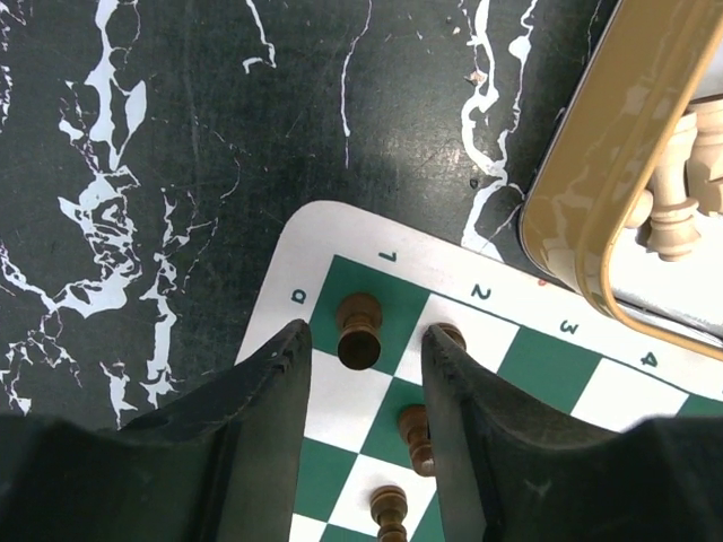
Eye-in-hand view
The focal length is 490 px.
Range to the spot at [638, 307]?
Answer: About 17.9 cm
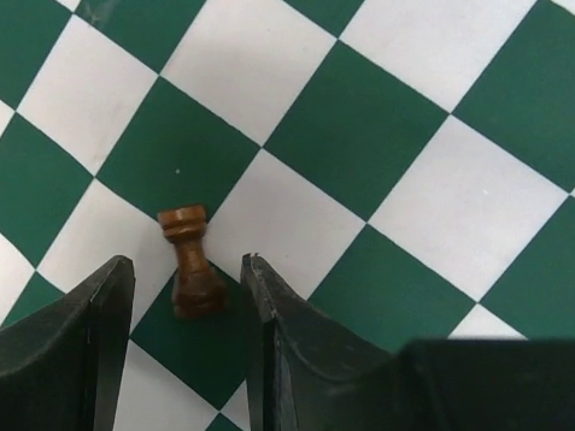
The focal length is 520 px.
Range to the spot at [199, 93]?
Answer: About 15.3 cm
